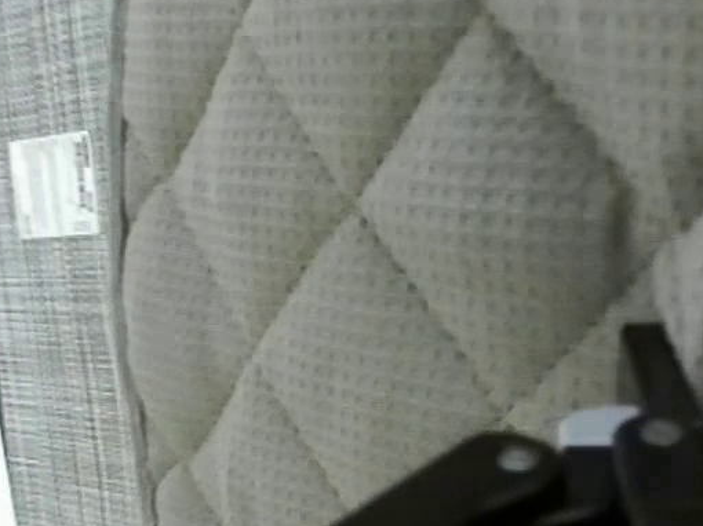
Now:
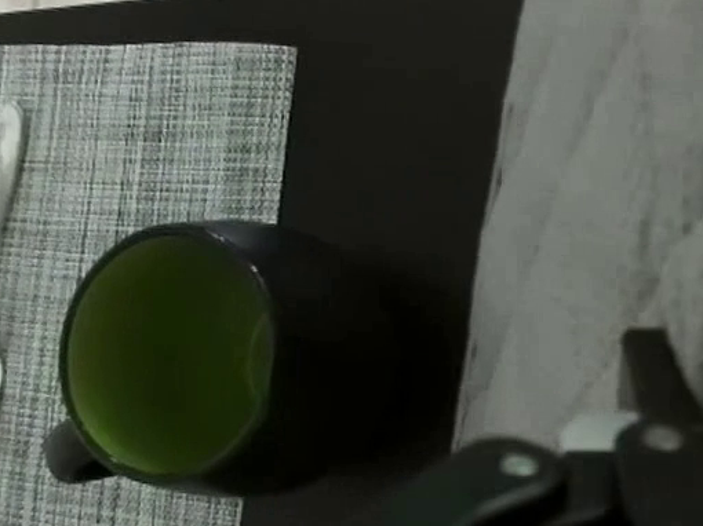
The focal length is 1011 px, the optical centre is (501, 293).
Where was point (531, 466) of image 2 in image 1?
on the gripper
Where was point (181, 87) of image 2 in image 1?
out of view
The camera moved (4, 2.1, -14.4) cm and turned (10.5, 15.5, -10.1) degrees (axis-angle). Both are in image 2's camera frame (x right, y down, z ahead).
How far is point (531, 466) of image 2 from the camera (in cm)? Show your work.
In image 1: it moves with the camera, so can't triangulate
Estimated depth ≈ 12.0 cm
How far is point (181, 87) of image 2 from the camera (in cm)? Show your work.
In image 1: out of view, so can't triangulate
Estimated depth ≈ 47.3 cm
